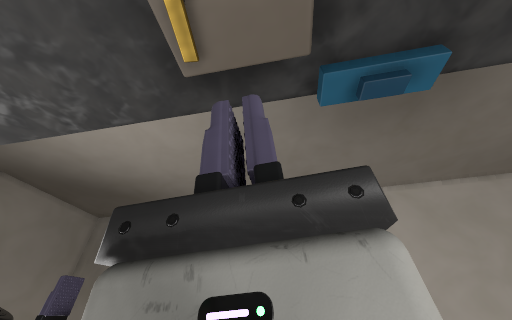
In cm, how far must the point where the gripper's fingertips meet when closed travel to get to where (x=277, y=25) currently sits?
14.4

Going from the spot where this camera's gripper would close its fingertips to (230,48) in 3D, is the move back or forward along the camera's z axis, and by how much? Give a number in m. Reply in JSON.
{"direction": "forward", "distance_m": 0.095}

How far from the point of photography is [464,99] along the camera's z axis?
1212 mm

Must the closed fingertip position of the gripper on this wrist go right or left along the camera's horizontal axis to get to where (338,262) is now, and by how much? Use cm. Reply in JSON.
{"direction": "right", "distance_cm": 3.0}

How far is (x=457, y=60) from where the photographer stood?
0.280 meters

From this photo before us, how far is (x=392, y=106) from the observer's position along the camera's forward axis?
1234 mm

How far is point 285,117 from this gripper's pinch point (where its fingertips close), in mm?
1186

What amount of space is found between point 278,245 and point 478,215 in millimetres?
2635

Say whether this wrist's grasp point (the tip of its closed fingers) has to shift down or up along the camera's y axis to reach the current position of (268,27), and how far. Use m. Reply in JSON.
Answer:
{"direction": "up", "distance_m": 0.115}

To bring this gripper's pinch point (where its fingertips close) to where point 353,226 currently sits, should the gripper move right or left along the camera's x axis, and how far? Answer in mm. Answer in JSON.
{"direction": "right", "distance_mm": 36}

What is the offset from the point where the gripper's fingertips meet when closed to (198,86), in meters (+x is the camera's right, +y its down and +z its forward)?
(-0.078, -0.086, 0.168)

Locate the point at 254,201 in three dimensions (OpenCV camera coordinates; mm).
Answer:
(-1, 14, 66)

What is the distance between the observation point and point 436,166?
5.852ft

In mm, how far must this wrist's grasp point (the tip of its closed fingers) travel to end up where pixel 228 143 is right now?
39

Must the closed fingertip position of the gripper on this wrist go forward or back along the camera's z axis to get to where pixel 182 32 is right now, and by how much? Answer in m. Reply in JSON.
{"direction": "forward", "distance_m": 0.075}

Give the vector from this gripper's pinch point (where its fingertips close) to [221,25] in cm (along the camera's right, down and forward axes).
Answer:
(-2.7, -11.6, 7.7)

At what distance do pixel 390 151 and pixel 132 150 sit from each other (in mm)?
2010

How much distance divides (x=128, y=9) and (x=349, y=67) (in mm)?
275

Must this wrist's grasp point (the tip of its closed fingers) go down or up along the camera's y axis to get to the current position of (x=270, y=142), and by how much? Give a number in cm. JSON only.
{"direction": "down", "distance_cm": 1.7}

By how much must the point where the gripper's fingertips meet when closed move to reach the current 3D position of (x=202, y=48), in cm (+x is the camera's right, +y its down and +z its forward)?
(-5.2, -10.1, 9.4)
